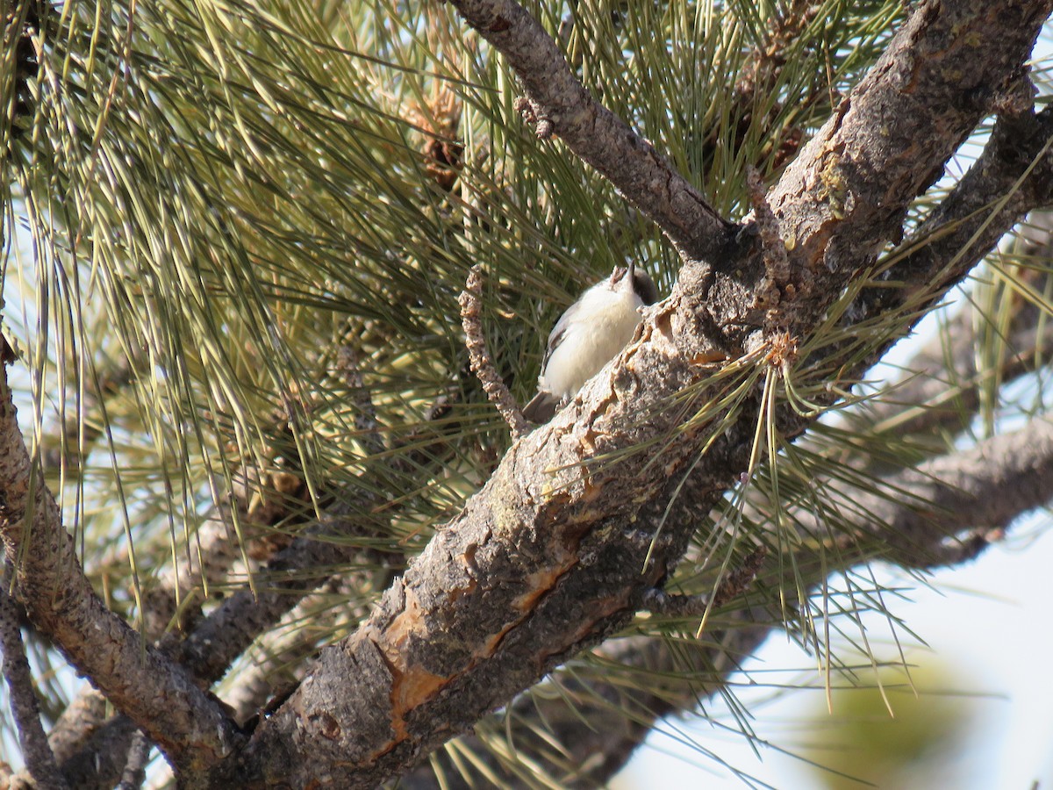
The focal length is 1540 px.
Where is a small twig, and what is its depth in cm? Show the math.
Position in the image: (484, 358)
Endpoints: (472, 268), (514, 438)
Apparent size = √((514 − 472)² + (438 − 268)²) = 175 px
Real size ≈ 8.0 cm
Depth = focal length × real size ÷ apparent size = 1540 × 8.0 ÷ 175 = 70.4 cm
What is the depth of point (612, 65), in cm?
77.6
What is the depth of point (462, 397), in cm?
88.1
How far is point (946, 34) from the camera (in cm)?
61.9
